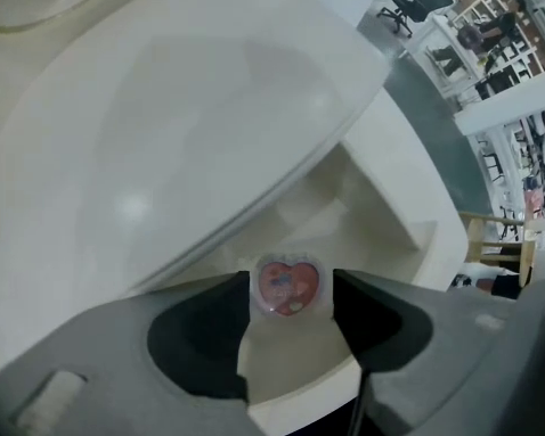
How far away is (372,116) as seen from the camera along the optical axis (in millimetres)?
150

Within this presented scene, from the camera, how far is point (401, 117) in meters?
0.153

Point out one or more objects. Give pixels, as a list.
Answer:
- heart case [289, 285]

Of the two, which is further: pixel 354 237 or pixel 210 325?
pixel 354 237

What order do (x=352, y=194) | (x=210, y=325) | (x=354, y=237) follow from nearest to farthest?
(x=210, y=325) < (x=352, y=194) < (x=354, y=237)

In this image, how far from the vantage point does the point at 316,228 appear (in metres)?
0.161

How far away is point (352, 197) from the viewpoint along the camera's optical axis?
144 millimetres

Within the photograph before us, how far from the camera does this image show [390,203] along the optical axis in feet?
0.384

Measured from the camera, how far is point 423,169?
160mm

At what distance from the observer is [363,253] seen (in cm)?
16.3

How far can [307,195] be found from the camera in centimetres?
15.9

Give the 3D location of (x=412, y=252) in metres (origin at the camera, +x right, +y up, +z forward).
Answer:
(0.118, -0.034, 0.121)

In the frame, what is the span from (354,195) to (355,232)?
43 millimetres

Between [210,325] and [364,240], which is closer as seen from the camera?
[210,325]

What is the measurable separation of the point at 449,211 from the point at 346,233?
17.4 centimetres

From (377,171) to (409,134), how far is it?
7.7cm

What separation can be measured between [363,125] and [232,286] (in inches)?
7.37

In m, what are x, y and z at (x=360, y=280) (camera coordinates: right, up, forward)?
(0.039, -0.030, 0.071)
